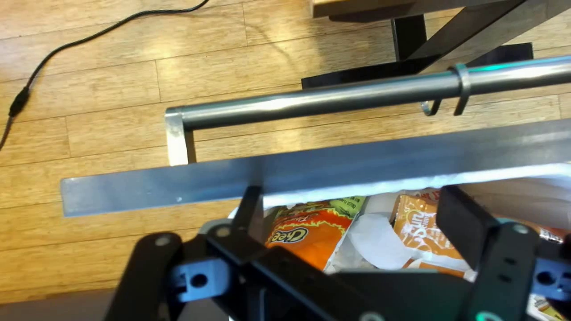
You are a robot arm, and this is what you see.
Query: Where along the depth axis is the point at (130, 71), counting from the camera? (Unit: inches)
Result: 40.8 in
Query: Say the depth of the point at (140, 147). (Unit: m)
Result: 1.040 m
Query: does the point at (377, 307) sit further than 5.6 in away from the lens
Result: no
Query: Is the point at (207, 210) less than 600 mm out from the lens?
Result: no
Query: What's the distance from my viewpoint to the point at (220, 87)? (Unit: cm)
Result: 102.5 cm
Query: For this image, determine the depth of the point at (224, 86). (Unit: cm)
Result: 102.5 cm
